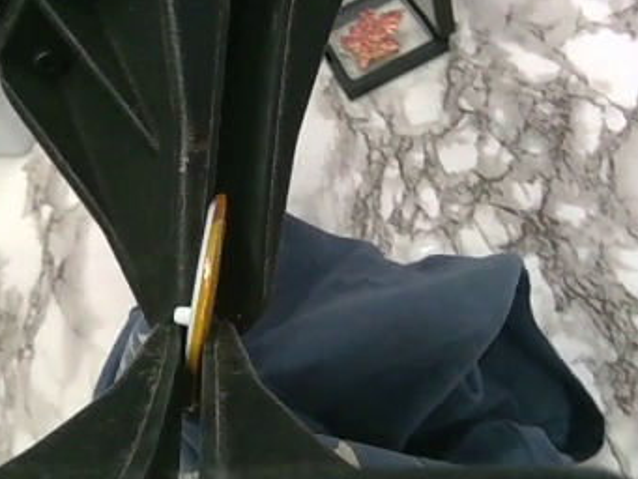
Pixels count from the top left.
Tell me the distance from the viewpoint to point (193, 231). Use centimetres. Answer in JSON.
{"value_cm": 14.1}
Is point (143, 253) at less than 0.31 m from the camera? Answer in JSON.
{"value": true}
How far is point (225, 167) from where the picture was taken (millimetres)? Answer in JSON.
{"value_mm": 162}
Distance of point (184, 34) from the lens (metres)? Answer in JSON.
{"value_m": 0.135}
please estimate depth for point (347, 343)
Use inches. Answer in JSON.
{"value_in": 7.6}
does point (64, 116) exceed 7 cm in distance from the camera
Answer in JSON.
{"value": true}
